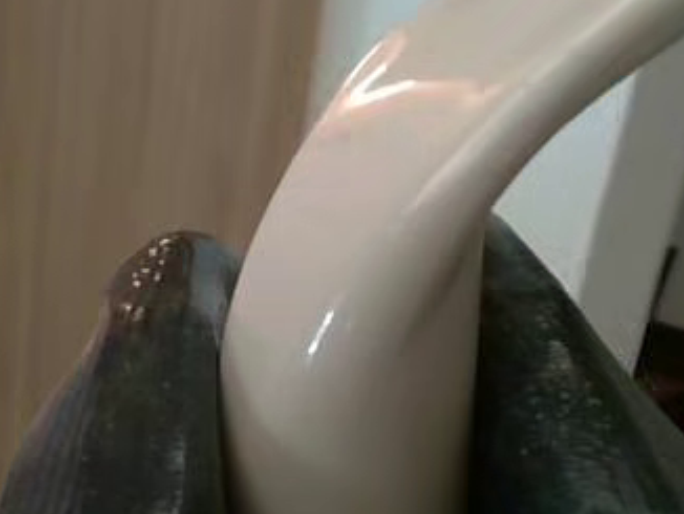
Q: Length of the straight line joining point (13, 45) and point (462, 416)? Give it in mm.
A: They're about 867 mm apart.
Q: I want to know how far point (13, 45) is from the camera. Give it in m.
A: Somewhere near 0.827 m.
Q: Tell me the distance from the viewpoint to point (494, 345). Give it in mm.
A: Roughly 66 mm from the viewpoint.
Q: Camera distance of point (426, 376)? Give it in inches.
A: About 2.4 in from the camera.
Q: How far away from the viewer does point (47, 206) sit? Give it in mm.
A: Close to 898 mm.
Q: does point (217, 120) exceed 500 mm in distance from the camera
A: Yes.
